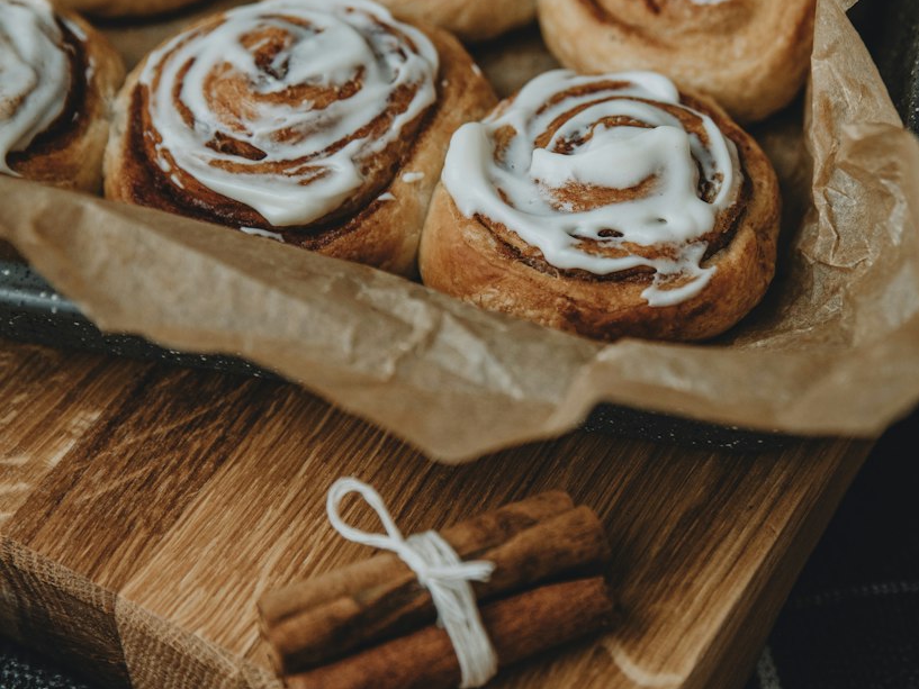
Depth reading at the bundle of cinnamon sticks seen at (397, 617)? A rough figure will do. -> 0.46 m
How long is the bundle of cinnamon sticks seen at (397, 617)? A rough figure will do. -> 0.07 m
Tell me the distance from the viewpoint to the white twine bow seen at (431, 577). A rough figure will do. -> 0.46 m
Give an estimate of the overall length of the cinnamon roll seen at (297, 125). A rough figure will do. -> 0.09 m
